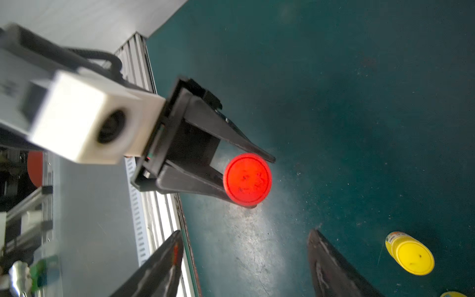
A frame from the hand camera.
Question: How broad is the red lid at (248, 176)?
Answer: Around 0.032 m, I'd say.

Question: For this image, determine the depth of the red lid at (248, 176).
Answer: Depth: 0.112 m.

